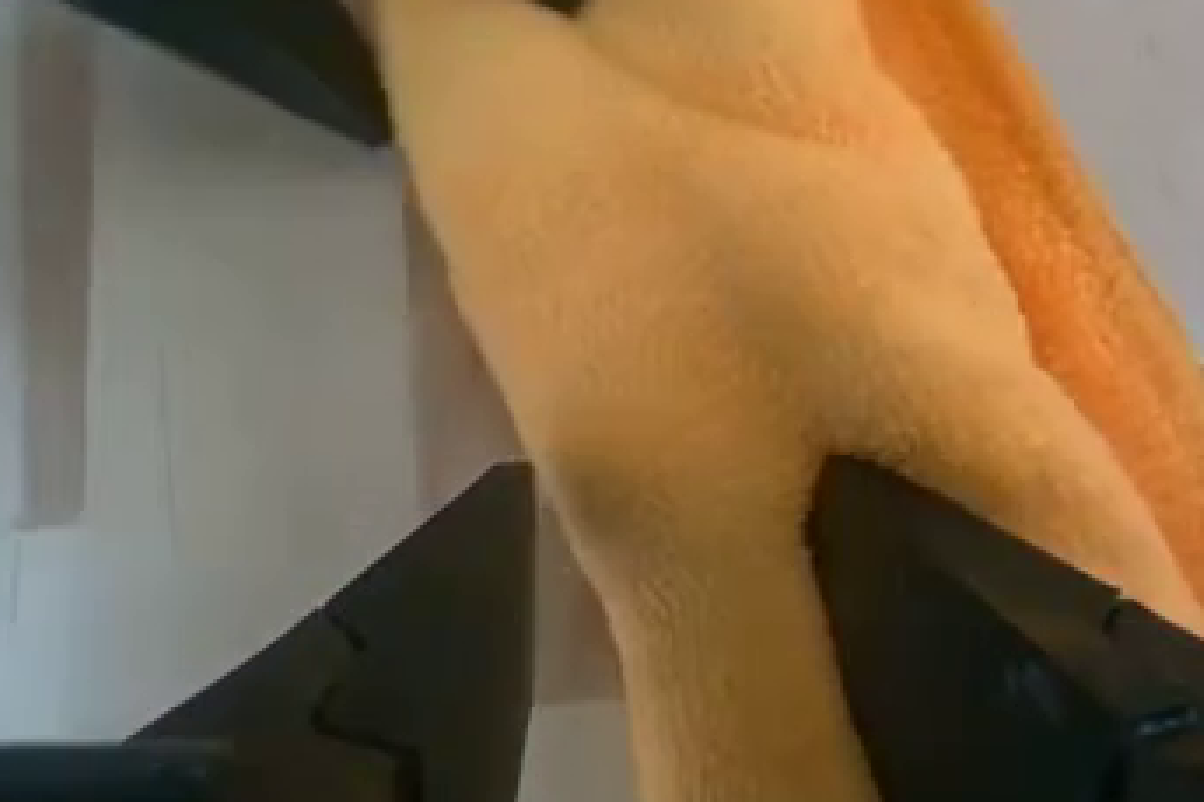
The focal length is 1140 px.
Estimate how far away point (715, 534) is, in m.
0.10
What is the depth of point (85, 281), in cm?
13.9
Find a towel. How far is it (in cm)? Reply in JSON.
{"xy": [792, 267], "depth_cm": 10.7}
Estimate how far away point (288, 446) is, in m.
0.13
